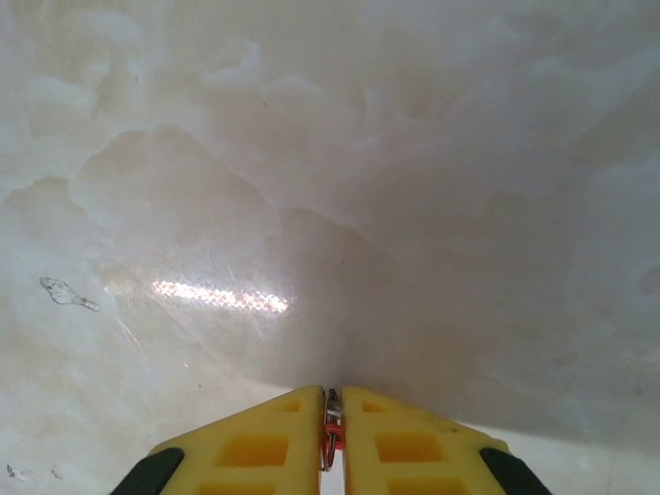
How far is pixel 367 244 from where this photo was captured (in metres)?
0.09

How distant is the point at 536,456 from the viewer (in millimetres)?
94

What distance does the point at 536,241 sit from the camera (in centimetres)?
7.8

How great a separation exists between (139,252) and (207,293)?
19 mm

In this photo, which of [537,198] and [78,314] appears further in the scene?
[78,314]

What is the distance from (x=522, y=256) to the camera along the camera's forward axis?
0.261 ft

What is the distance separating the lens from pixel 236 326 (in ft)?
0.32

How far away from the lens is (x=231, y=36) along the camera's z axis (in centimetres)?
7.6

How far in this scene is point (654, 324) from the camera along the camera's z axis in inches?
3.12

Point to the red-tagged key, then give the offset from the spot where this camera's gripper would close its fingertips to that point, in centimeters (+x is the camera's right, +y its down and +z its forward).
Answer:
(331, 431), offset (0.0, 0.7, 0.1)

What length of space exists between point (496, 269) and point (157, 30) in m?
0.08

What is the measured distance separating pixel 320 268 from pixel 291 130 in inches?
1.16

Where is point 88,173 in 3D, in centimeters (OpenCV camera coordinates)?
(-5.5, -1.8, 9.1)

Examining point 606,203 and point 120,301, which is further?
point 120,301

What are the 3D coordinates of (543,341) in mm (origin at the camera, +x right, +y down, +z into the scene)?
(45, 19, 85)

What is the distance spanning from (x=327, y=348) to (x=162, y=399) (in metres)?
0.05

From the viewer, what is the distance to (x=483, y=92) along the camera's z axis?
7.1cm

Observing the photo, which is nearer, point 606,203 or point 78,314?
point 606,203
